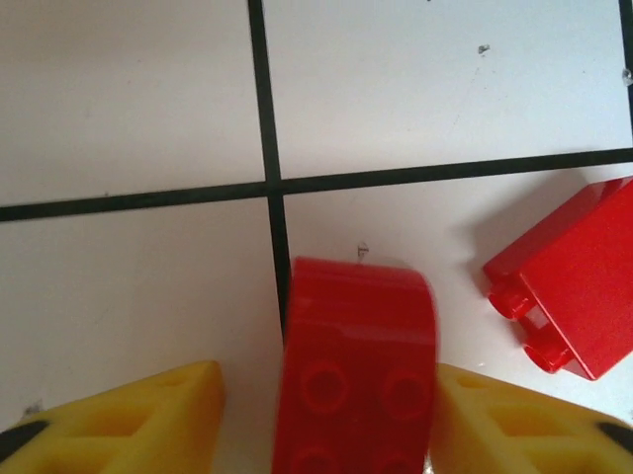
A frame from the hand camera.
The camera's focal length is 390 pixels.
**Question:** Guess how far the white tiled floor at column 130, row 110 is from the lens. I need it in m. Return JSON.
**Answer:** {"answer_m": 0.094}

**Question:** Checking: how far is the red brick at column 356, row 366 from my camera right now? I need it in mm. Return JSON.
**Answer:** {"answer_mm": 80}

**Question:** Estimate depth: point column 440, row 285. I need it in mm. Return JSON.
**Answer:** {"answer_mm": 100}

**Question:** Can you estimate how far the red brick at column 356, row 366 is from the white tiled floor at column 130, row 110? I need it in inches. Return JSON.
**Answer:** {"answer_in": 3.1}

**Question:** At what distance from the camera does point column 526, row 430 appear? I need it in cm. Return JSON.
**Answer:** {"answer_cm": 7.3}

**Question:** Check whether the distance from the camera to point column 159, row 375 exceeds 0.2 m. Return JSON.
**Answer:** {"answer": false}

